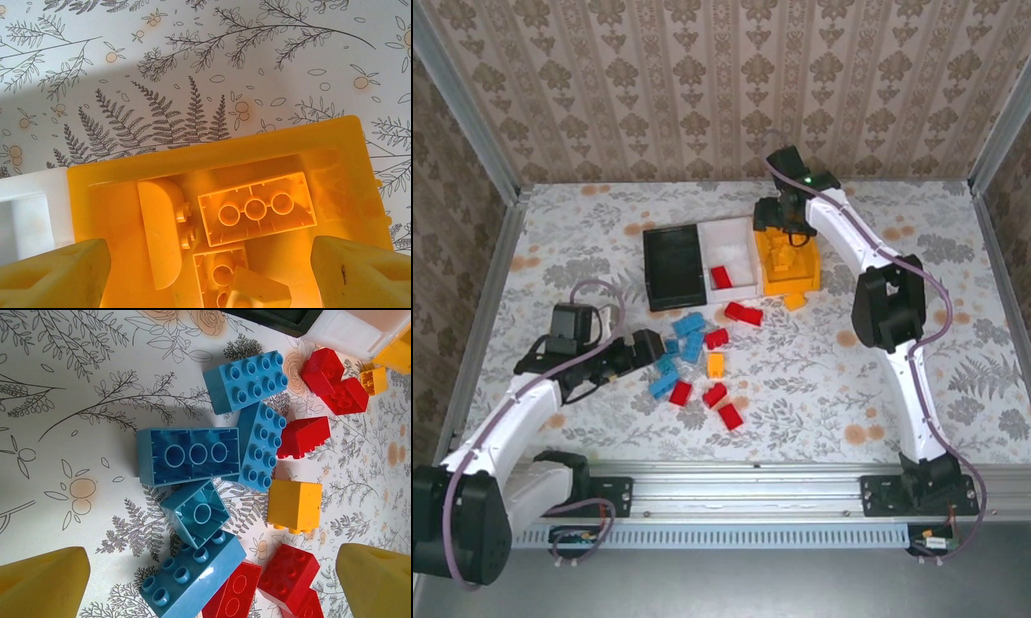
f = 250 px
> Is 15 centimeters more than the distance from the fingertips to the orange-yellow bin at pixel 347,135? Yes or no?
yes
